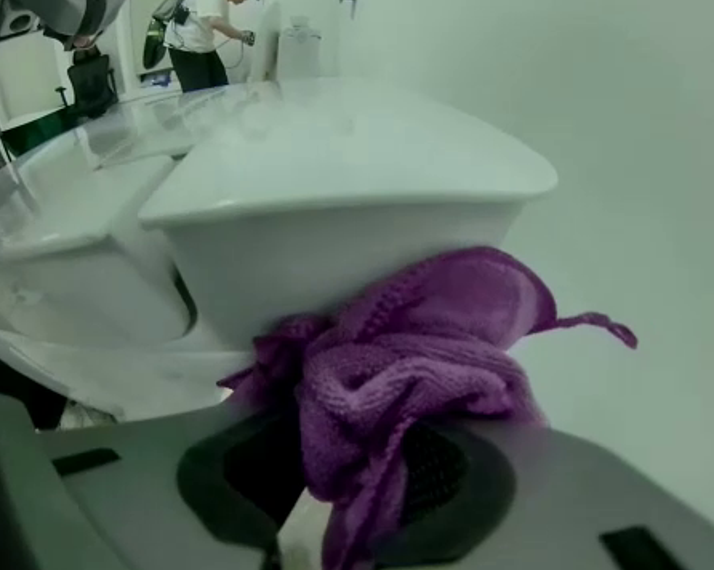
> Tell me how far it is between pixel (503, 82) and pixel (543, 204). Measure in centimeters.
About 21 centimeters.
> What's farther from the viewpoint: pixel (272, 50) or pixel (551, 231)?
Pixel (272, 50).
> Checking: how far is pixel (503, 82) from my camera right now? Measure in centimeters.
About 28 centimeters.
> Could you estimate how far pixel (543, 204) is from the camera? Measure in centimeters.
About 27 centimeters.
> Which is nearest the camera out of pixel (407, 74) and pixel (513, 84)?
Pixel (513, 84).
